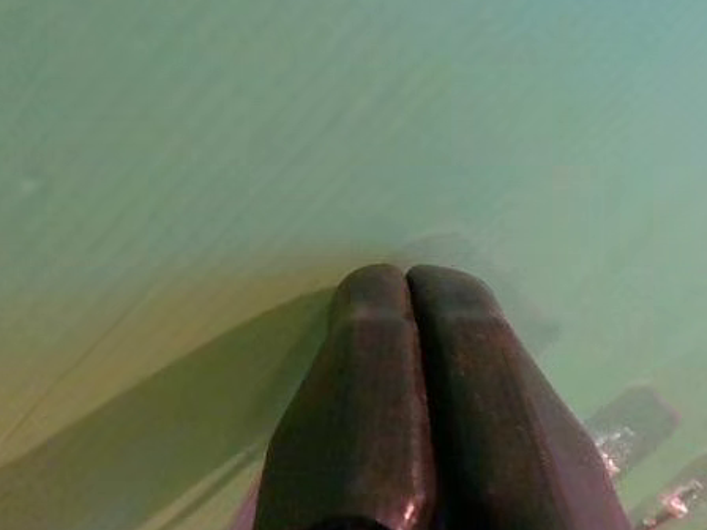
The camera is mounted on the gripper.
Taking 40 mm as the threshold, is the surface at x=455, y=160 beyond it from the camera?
Yes
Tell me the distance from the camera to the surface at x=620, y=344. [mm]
140 mm
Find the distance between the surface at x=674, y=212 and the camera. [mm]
123 mm
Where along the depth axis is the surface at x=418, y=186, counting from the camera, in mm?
97 mm
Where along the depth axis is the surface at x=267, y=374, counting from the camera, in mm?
105 mm
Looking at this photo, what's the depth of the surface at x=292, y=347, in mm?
104 mm
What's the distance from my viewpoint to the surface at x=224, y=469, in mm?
113 mm
